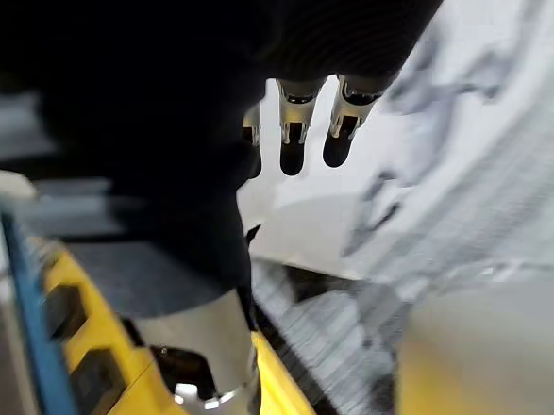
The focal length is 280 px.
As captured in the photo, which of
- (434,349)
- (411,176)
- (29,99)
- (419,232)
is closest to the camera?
(29,99)

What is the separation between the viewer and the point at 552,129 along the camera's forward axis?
17.25 inches

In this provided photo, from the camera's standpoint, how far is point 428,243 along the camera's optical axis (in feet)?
1.610

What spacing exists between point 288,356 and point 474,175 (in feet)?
1.586

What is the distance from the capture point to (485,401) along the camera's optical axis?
133mm

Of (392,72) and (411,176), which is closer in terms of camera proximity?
(392,72)

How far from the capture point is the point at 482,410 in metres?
0.132

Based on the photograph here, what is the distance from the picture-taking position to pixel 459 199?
1.579 feet

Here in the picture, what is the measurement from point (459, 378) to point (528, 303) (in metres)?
0.057

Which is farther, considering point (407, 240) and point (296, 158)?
point (407, 240)

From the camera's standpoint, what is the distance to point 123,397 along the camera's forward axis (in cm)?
48.4

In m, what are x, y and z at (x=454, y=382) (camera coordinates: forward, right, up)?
(0.143, 0.090, -0.089)

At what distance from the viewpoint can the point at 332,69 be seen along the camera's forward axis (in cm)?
6.8

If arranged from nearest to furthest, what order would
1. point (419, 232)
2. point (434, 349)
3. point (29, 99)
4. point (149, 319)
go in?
point (29, 99), point (149, 319), point (434, 349), point (419, 232)

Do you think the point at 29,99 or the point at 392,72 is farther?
the point at 392,72

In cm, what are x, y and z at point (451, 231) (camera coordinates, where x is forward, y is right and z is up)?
(47.6, 28.7, -4.0)

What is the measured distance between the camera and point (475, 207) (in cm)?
46.6

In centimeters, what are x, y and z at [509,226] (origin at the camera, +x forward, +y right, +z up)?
(43.7, 35.1, -3.0)

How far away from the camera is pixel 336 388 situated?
0.529 m

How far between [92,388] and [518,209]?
76.3 centimetres

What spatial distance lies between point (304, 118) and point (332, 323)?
0.502 m

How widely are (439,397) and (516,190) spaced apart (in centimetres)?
43.1

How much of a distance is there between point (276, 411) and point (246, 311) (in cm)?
45.2
